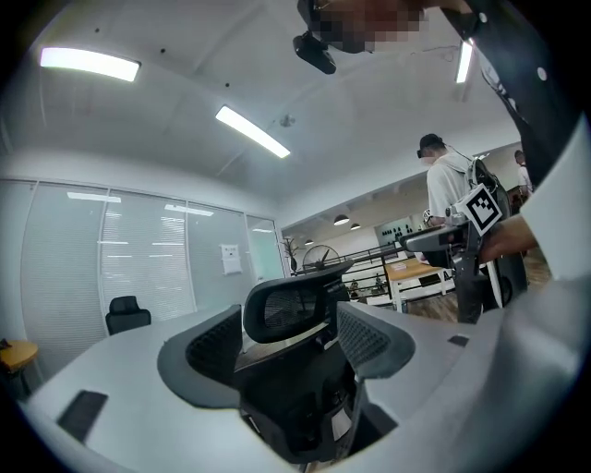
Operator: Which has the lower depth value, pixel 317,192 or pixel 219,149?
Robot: pixel 219,149
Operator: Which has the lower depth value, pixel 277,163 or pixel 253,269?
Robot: pixel 253,269
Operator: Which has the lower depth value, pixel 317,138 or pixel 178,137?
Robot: pixel 178,137
